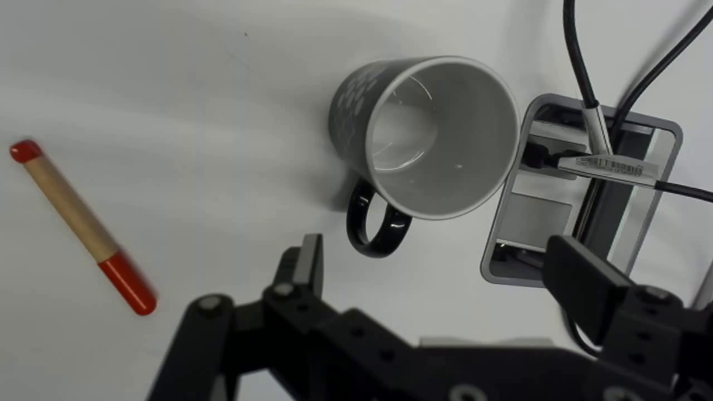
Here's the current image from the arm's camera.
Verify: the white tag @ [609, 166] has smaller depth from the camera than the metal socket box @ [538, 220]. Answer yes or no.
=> yes
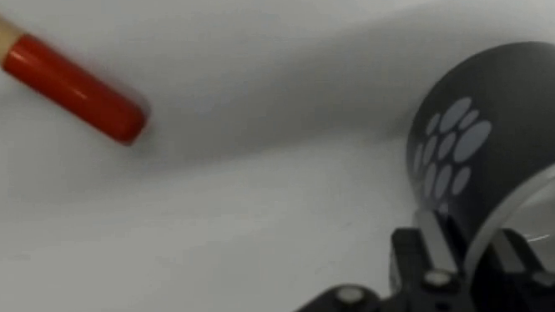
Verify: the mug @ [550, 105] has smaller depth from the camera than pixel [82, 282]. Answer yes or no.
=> yes
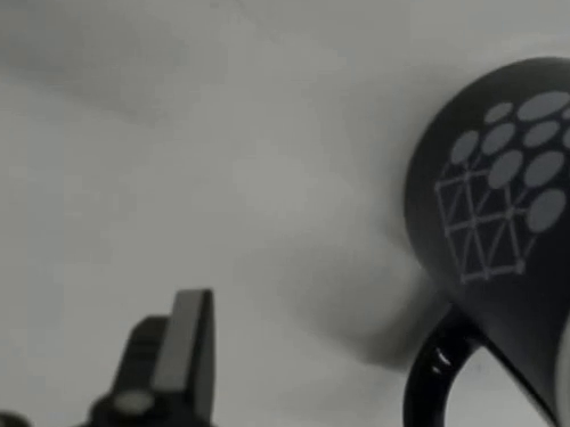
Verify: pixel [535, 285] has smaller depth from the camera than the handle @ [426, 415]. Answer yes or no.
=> yes
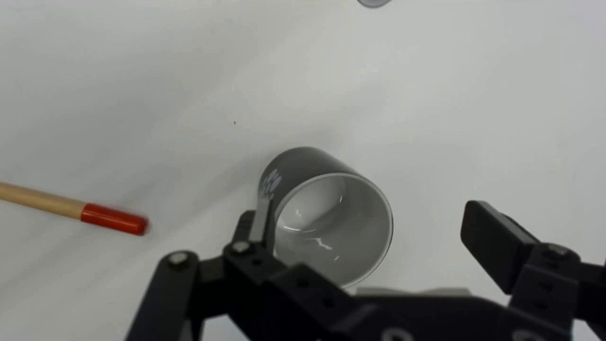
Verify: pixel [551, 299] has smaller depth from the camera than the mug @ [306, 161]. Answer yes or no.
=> yes
